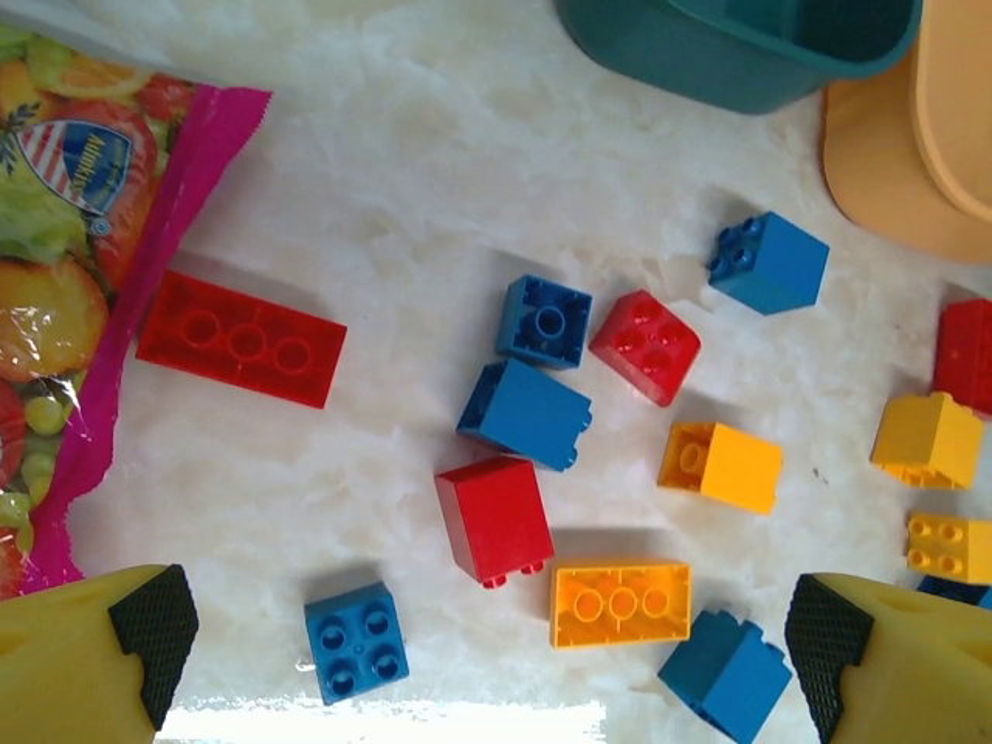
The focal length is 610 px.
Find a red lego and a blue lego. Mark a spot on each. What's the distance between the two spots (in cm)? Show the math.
Red lego: pixel (211, 332), depth ≈ 21.1 cm
Blue lego: pixel (729, 675), depth ≈ 25.4 cm
Difference in the image plane ≈ 24.2 cm
Depth difference = 25.4 − 21.1 = 4.3 cm
Distance = √(difference in the image plane² + depth difference²) = √(24.2² + 4.3²) = 24.6 cm
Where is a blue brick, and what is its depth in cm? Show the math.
Position in the image: (352, 628)
Edges: (341, 595), (370, 689)
Apparent size = √((370 − 341)² + (689 − 595)²) = 98 px
Real size ≈ 3.4 cm
Distance from the camera = focal length × real size ÷ apparent size = 610 × 3.4 ÷ 98 = 21.2 cm
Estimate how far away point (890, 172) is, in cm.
28.9
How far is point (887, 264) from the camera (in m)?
0.344
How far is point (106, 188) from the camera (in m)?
0.194
